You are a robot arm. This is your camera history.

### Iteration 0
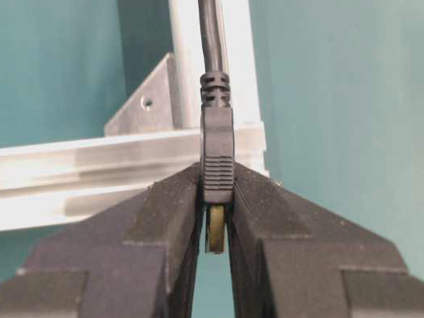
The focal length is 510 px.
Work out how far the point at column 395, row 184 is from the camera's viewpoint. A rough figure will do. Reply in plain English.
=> Estimated at 9 inches.
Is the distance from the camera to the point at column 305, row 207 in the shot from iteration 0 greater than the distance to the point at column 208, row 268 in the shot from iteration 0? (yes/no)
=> No.
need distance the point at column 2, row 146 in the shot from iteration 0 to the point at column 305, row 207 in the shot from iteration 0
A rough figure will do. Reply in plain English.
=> Somewhere around 6 inches.

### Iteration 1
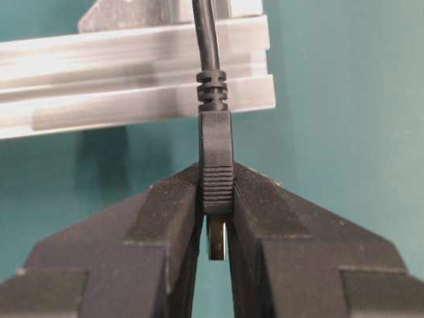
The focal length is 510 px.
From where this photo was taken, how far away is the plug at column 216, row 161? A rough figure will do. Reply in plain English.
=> 5 inches, roughly.
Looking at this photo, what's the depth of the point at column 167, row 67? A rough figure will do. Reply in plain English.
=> The depth is 6 inches.
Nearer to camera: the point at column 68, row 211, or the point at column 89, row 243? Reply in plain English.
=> Looks like the point at column 89, row 243.
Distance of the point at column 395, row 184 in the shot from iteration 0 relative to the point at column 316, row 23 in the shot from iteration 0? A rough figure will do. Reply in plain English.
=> Just about 3 inches.
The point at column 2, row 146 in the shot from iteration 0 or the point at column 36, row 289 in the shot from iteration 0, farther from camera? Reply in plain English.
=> The point at column 2, row 146 in the shot from iteration 0 is further.
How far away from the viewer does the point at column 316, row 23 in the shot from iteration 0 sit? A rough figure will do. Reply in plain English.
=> Its depth is about 8 inches.
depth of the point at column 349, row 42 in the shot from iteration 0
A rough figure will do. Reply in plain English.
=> 9 inches from the camera.
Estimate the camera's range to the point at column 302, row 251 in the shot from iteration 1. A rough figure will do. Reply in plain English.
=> Depth: 3 inches.
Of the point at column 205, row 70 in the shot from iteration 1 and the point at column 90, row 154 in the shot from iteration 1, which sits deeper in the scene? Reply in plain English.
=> The farther one is the point at column 90, row 154 in the shot from iteration 1.
